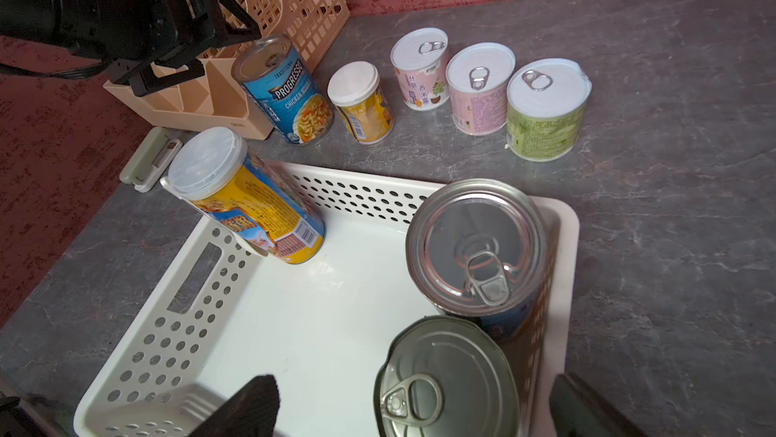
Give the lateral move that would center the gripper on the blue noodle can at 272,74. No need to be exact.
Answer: Left 7 in
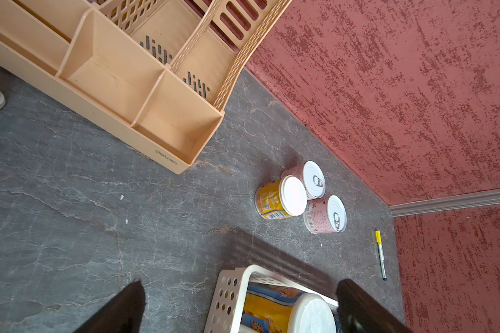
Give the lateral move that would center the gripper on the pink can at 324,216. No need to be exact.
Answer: Right 7 in
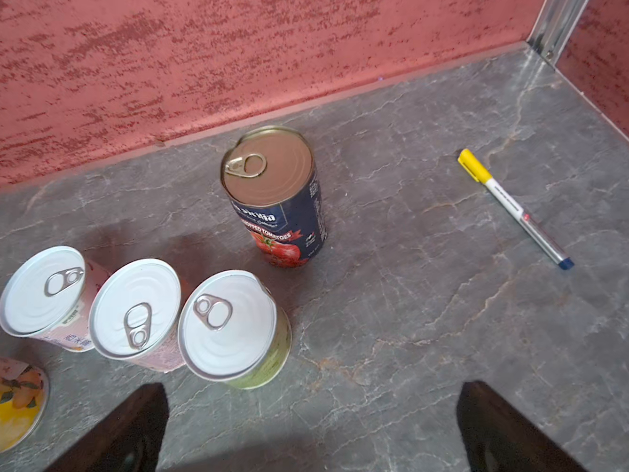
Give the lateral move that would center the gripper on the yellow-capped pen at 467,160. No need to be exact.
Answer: Right 7 in
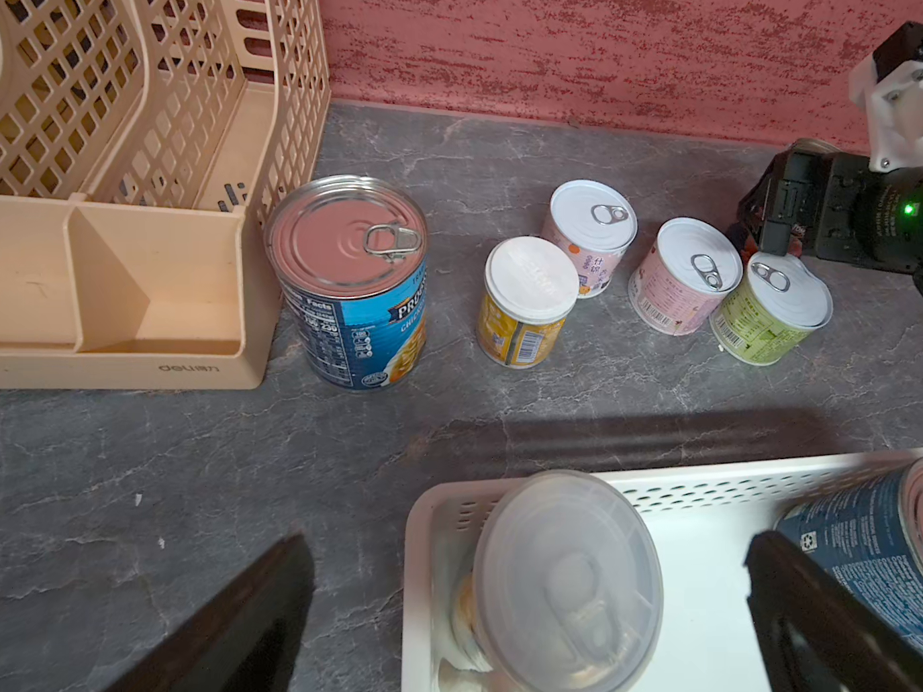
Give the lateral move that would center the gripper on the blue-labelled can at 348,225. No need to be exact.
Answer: Left 4 in
